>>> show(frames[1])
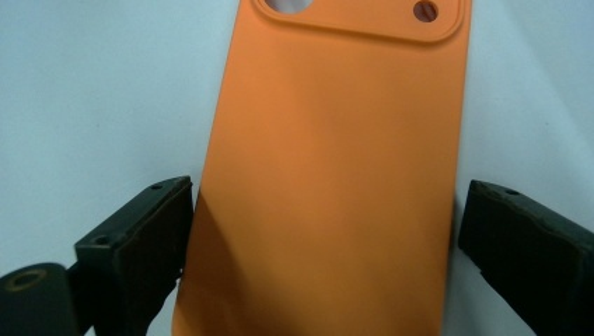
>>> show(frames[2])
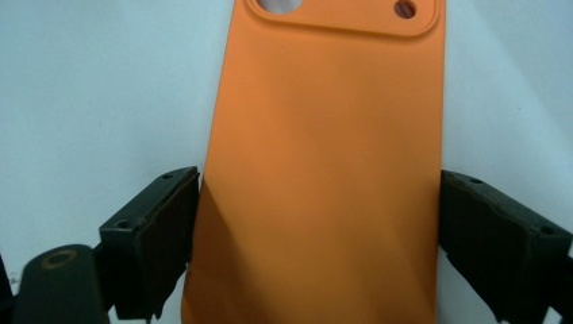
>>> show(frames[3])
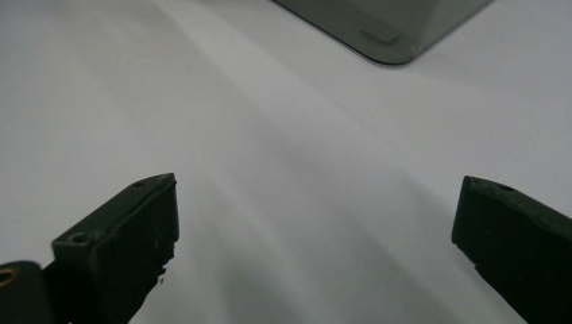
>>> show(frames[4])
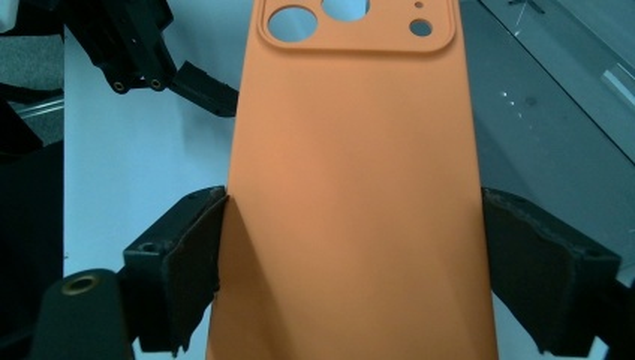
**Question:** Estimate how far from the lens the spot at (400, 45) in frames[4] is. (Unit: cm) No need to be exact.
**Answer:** 9

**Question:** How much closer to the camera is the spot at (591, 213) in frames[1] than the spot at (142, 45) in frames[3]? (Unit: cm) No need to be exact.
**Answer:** 9

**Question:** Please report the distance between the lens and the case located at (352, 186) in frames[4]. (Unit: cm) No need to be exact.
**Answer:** 8

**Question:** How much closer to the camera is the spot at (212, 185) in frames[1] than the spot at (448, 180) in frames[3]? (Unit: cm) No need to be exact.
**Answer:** 5

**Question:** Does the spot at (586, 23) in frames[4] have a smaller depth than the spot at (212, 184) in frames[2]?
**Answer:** No.

